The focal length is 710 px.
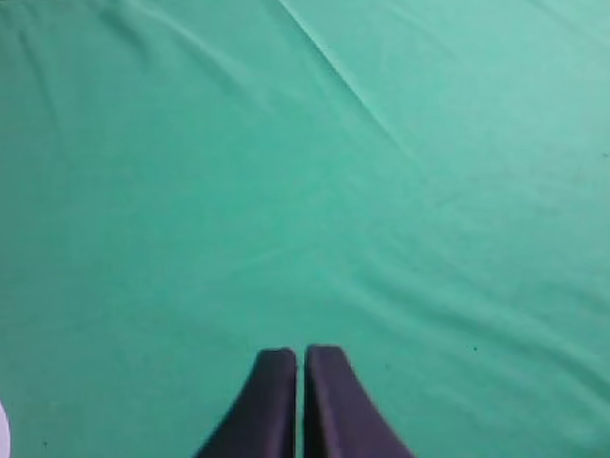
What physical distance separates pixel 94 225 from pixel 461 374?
0.245m

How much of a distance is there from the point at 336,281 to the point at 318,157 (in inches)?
4.45

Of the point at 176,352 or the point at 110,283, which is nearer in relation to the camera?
the point at 176,352

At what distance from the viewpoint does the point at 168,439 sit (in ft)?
1.201

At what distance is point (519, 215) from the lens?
48.7 cm

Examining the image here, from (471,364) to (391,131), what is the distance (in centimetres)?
20.2

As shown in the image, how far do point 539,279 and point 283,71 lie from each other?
264 millimetres

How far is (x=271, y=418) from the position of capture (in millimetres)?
92

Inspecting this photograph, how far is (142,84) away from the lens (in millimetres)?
559

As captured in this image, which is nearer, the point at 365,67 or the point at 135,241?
the point at 135,241

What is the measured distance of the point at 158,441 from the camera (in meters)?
0.365

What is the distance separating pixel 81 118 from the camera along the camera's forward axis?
0.528m

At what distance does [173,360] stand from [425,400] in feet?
0.459

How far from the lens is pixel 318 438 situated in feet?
0.301

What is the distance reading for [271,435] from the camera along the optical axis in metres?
0.088

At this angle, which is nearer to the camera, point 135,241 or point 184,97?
point 135,241

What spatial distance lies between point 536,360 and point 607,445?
0.184ft

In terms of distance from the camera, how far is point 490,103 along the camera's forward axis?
0.568 meters

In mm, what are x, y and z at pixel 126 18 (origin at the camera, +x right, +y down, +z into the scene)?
(-156, -184, 618)

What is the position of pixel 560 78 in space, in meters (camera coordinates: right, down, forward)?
(0.211, -0.125, 0.595)

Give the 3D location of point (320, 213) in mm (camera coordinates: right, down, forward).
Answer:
(11, -10, 478)

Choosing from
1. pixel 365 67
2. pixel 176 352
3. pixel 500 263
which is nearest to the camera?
pixel 176 352

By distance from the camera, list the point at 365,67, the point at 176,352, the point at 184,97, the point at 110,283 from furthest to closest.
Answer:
1. the point at 365,67
2. the point at 184,97
3. the point at 110,283
4. the point at 176,352
